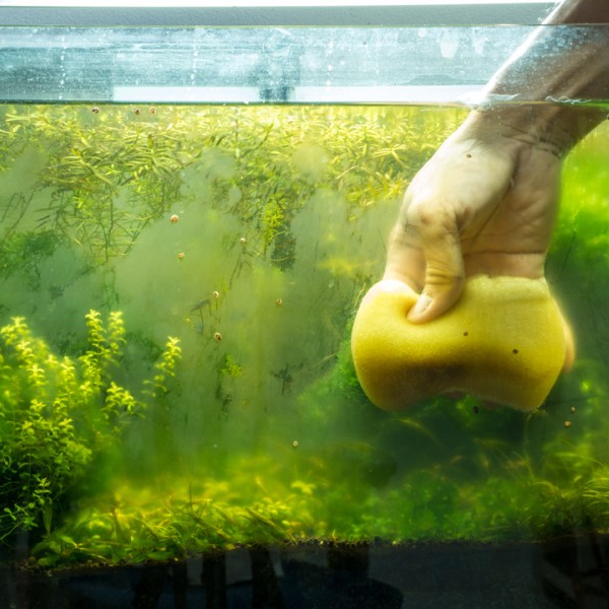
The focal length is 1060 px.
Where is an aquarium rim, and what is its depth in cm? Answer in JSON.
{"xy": [216, 65], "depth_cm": 70.0}
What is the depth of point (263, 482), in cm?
69.3
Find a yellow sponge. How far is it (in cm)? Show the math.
Position in the image: (462, 344)
Endpoints: (354, 350), (567, 338)
Apparent size = √((567 − 354)² + (350 − 338)²) = 213 px
Actual size ≈ 14.0 cm
Distance = focal length × actual size ÷ apparent size = 1060 × 14.0 ÷ 213 = 69.7 cm
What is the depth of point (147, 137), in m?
0.703
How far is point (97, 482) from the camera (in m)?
0.691
